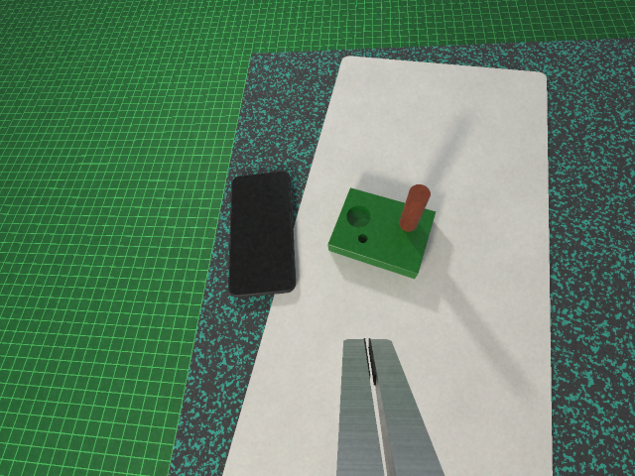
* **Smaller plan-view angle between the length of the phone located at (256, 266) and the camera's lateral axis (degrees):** 86
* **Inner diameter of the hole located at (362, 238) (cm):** 1
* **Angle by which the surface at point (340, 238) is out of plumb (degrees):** 90
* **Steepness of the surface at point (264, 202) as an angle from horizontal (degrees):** 0
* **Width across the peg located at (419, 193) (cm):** 2
